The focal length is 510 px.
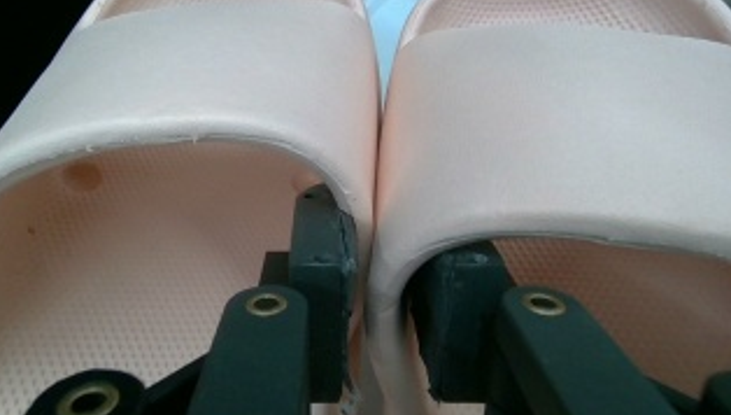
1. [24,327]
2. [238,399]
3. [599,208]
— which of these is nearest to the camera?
[238,399]

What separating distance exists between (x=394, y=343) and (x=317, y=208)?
2.9 centimetres

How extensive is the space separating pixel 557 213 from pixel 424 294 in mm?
25

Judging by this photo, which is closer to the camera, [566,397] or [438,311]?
[566,397]

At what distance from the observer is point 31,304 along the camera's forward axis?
12.9 cm

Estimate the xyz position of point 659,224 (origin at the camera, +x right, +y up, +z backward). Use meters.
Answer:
(0.043, -0.003, -0.077)

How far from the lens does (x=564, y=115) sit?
93 mm

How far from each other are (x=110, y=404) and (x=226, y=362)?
0.014 metres

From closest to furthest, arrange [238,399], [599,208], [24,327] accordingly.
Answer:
[238,399] → [599,208] → [24,327]

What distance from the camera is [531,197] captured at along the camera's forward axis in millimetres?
81

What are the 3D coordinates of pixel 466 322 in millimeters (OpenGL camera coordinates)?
(16, -18, -80)

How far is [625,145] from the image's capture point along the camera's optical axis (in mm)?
87

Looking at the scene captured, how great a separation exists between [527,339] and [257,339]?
3.5 cm

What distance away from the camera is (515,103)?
96 mm

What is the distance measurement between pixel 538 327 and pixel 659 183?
0.110 feet

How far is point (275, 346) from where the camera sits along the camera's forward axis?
6.3 cm

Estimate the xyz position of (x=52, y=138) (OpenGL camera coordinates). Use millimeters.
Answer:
(-55, 12, -85)

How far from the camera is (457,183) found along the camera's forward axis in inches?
3.47

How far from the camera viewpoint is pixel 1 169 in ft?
0.280

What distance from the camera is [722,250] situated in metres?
0.077

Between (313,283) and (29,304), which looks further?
(29,304)

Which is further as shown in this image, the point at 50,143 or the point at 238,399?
the point at 50,143
